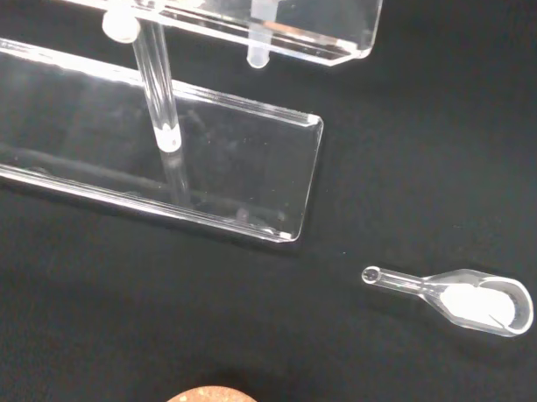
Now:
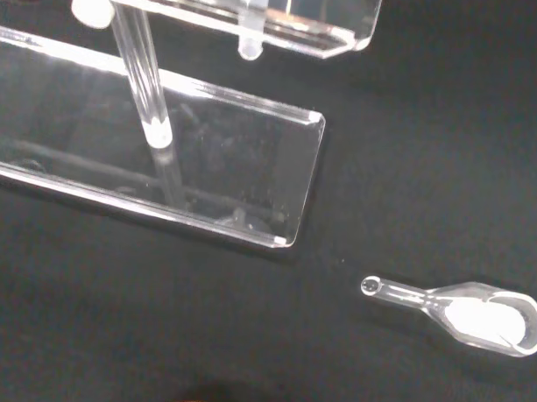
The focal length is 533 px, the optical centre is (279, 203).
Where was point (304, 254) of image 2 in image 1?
[308, 247]
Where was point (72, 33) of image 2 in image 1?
[79, 45]
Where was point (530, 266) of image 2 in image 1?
[518, 253]
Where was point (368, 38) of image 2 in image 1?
[369, 49]
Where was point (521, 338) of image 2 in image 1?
[512, 320]
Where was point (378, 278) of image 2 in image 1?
[377, 268]
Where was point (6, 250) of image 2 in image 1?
[28, 251]
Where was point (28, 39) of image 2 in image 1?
[36, 51]
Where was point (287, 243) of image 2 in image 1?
[292, 238]
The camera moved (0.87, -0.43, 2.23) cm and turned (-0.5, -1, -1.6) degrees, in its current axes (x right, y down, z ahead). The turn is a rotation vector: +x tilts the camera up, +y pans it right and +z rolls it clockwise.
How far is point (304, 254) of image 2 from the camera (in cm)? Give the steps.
In image 1: (308, 247)
Lens distortion: small
With the camera's turn undone = (308, 247) rotated by (0.5, 1, 1.6) degrees = (316, 243)
Parallax in x = 316 - 304 = 12 px
Pixels from centre = 316 - 279 = 37 px
Depth = (focal length * move right - pixels from centre * move ahead) / parallax = (533 * 0.87 - 37 * 2.23) / 12 = (463.71 - 82.51) / 12 = 381.2 / 12 = 31.8 cm
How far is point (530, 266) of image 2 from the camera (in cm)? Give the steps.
In image 1: (518, 253)
Lens distortion: small
With the camera's turn undone = (518, 253) rotated by (0.5, 1, 1.6) degrees = (528, 256)
Parallax in y = 256 - 266 = -10 px
Pixels from centre = 256 - 203 = 53 px
Depth = (focal length * move down - pixels from centre * move ahead) / parallax = (533 * (-0.43) - 53 * 2.23) / (-10) = (-229.19 - 118.19) / (-10) = -347.38 / (-10) = 34.7 cm
